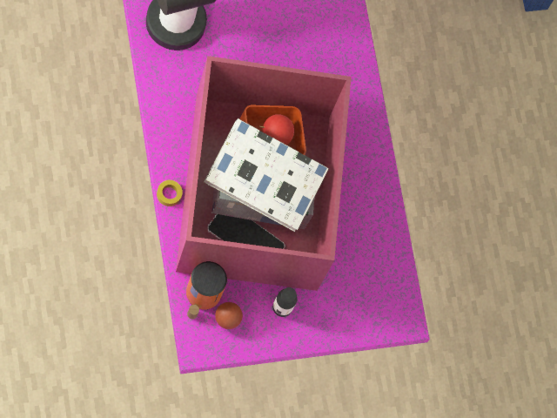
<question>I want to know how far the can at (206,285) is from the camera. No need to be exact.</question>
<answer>Roughly 4.3 meters from the viewpoint.</answer>
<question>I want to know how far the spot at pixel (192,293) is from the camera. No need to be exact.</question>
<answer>Roughly 4.3 meters from the viewpoint.</answer>
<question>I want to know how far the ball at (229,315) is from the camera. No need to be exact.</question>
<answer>Roughly 4.3 meters from the viewpoint.</answer>
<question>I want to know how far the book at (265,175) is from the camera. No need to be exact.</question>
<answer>Roughly 4.3 meters from the viewpoint.</answer>
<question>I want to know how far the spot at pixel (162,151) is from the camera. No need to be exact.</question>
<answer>Roughly 4.5 meters from the viewpoint.</answer>
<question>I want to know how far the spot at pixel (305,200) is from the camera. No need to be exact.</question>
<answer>Roughly 4.3 meters from the viewpoint.</answer>
